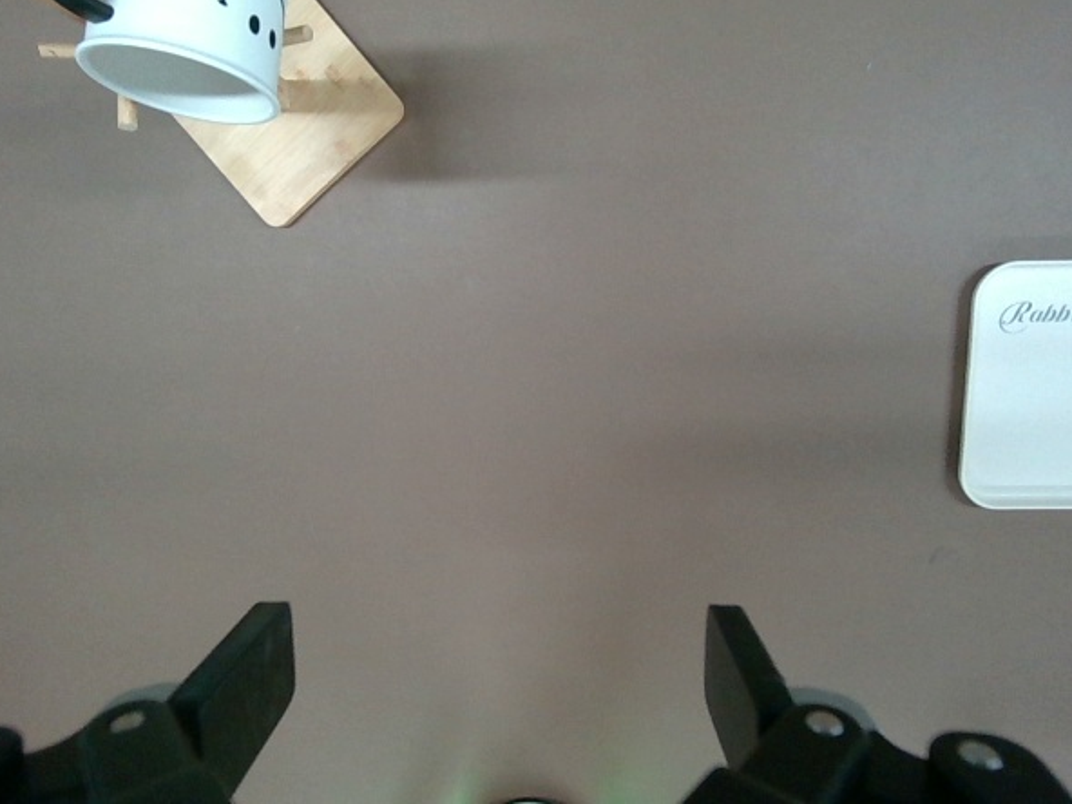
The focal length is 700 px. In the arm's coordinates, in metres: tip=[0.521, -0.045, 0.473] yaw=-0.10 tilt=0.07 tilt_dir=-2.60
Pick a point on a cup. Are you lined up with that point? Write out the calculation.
Cup: pixel (181, 11)
Spot straight below the gripper: (561, 377)
Gap right in the image ≈ -0.164 m
Gap up in the image ≈ 0.213 m
Image right, in the arm's axes = (cos(yaw), sin(yaw)) = (cos(-0.10), sin(-0.10)) = (0.995, -0.100)
Image up, in the arm's axes = (-sin(yaw), cos(yaw)) = (0.100, 0.995)
Move = gap right × image right + gap up × image up = -0.164 × (0.995, -0.100) + 0.213 × (0.100, 0.995) = (-0.142, 0.228) m
Target = tip + move = (0.521, -0.045) + (-0.142, 0.228) = (0.379, 0.183) m
Length of the move = √((-0.142)² + 0.228²) = 0.269 m
Lined up (within 0.02 m)? 0.269 ≥ 0.02, so no
